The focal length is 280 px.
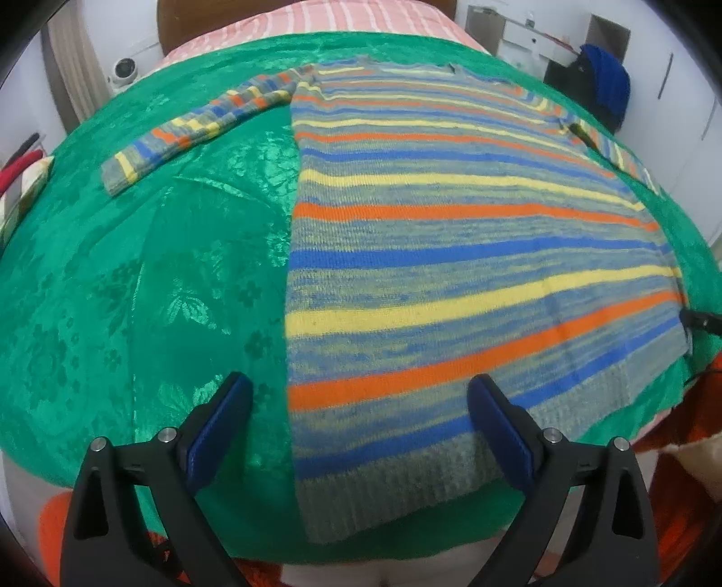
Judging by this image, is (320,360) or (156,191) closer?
(320,360)

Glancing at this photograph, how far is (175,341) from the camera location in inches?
4.15

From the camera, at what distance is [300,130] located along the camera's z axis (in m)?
0.18

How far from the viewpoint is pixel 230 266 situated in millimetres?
125

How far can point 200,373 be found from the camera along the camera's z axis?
3.93 inches

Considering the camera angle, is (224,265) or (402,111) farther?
(402,111)

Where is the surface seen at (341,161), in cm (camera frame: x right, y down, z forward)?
(-1.0, -8.5, 15.8)

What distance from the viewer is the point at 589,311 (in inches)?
4.50

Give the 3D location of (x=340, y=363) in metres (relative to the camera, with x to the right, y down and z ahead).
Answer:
(-0.006, 0.024, 0.101)

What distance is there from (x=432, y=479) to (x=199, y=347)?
0.352ft

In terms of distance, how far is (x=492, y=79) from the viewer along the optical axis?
344 mm

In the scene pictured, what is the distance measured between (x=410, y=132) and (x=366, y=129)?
3.3 cm

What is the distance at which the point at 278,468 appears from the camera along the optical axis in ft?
0.28

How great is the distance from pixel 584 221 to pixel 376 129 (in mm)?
171

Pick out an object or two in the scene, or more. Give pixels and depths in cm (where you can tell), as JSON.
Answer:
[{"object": "blue garment", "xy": [605, 81]}, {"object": "striped knit sweater", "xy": [451, 252], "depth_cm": 12.6}, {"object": "green cloth", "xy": [158, 270], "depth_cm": 12.3}]

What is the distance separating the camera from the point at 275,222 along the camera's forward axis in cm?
13.9

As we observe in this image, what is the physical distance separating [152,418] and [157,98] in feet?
1.75

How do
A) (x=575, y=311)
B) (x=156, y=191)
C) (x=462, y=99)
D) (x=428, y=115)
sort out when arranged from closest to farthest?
1. (x=575, y=311)
2. (x=156, y=191)
3. (x=428, y=115)
4. (x=462, y=99)
